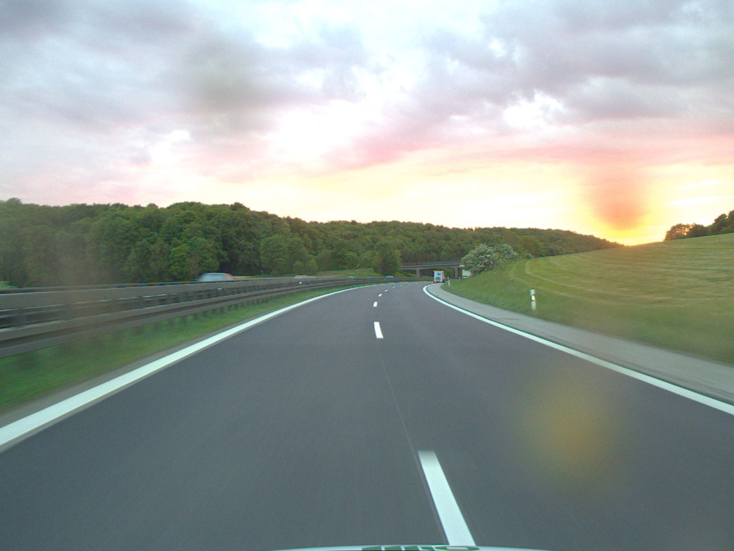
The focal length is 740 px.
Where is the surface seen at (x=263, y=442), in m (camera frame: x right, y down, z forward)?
(-0.94, 1.46, 6.81)

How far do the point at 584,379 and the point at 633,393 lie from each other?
1.23 metres

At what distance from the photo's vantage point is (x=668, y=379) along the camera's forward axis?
11159 mm

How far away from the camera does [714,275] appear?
1853 inches

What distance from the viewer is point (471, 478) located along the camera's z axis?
18.6 feet

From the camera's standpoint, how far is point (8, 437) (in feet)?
22.3

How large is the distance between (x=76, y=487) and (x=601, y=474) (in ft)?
12.9

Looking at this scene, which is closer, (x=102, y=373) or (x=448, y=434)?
(x=448, y=434)

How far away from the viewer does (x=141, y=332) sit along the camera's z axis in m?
15.8

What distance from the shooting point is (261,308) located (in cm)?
3026

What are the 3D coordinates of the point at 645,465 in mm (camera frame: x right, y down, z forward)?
(2293, 1489, 6067)

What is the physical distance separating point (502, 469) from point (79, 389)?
6031 millimetres

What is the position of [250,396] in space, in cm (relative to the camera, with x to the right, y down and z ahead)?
(-145, 144, 928)

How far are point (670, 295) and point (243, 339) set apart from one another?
93.3ft

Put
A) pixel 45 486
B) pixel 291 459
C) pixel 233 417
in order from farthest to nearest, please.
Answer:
pixel 233 417 > pixel 291 459 > pixel 45 486

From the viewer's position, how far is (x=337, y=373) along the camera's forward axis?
11.7 m

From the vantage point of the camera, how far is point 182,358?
43.0 ft

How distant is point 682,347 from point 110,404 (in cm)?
1190

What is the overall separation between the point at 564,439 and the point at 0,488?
477 centimetres

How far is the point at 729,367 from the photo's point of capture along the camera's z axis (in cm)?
1262

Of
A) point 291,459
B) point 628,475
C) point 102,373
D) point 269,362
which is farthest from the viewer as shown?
point 269,362

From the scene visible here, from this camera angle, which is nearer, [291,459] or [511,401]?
[291,459]

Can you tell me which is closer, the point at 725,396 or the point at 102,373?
the point at 725,396
